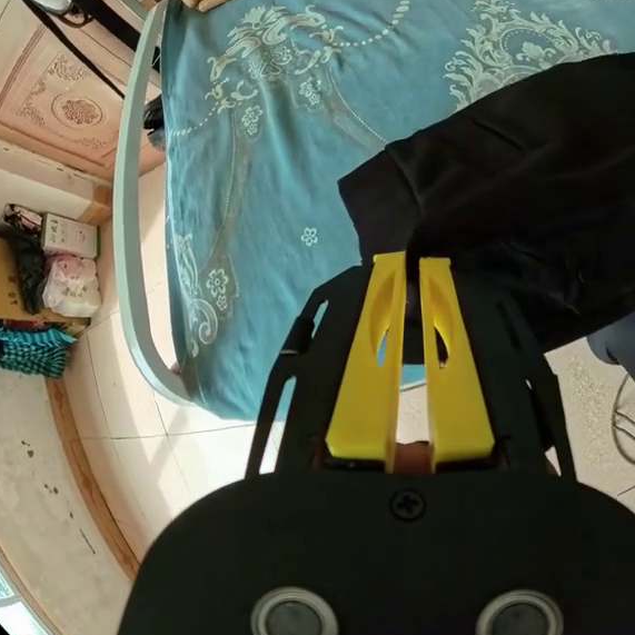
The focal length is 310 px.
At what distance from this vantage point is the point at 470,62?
420 millimetres

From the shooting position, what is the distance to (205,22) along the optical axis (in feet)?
2.334

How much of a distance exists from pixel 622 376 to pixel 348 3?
1666 millimetres

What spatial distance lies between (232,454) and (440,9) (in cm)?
210.9

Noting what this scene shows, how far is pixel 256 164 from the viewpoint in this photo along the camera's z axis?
1.998 feet

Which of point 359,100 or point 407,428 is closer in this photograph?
point 359,100

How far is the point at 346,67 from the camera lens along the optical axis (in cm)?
52.6

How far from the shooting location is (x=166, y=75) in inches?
29.39

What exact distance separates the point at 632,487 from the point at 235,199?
6.429 ft

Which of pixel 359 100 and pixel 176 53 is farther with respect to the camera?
pixel 176 53

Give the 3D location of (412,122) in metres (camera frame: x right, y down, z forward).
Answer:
(0.155, -0.349, 0.474)

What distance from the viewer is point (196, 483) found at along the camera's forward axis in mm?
1933

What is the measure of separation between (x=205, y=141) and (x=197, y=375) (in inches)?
20.70

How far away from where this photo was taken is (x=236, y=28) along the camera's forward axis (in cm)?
66.0

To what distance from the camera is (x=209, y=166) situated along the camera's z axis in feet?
2.179

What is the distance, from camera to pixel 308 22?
56.5 cm

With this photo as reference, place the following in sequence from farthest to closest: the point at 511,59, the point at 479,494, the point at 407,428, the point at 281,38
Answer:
1. the point at 407,428
2. the point at 281,38
3. the point at 511,59
4. the point at 479,494

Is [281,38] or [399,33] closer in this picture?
[399,33]

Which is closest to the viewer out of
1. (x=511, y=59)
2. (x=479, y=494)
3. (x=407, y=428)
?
(x=479, y=494)

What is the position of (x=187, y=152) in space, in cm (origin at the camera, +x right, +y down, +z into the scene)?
(-34.5, -38.3, 69.5)

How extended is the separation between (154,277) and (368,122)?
181.0cm

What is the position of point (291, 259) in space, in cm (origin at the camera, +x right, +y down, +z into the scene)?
(-4.8, -10.3, 57.1)

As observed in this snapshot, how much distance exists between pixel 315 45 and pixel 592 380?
153.8cm
